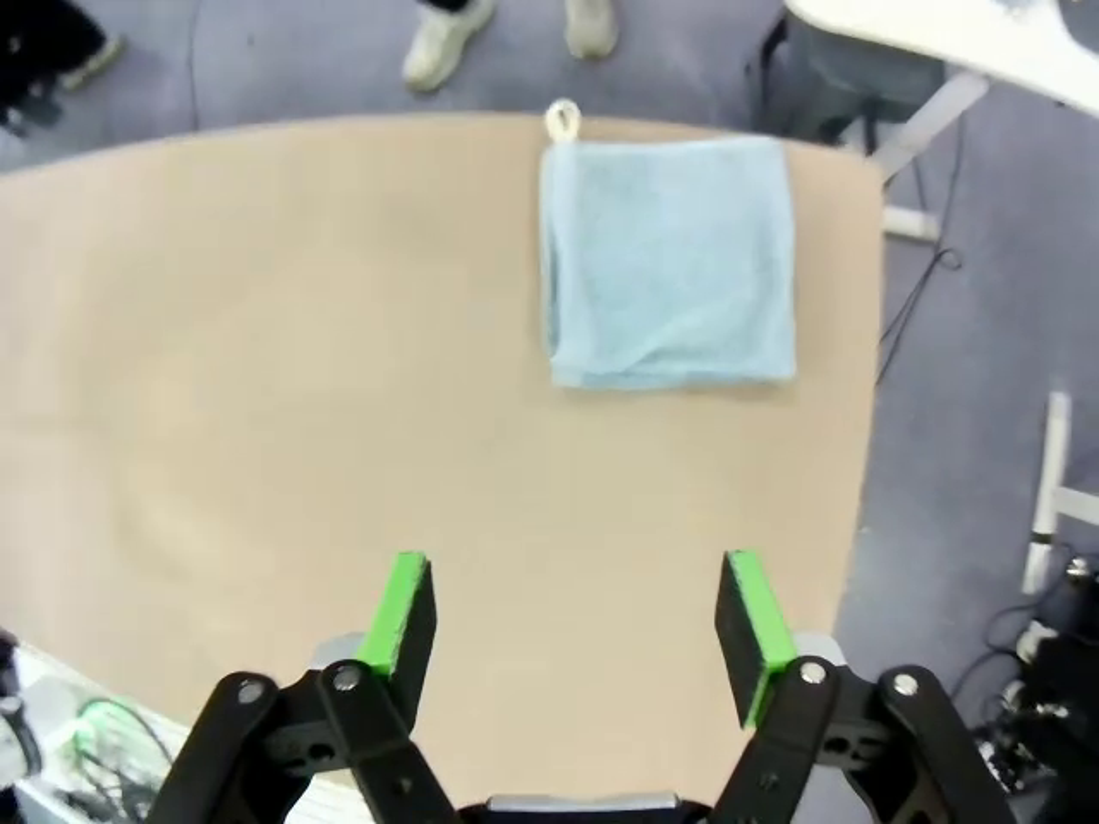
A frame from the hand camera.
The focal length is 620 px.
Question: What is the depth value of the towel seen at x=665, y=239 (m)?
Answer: about 0.414 meters

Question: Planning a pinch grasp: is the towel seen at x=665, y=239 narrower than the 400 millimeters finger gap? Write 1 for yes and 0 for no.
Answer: 1

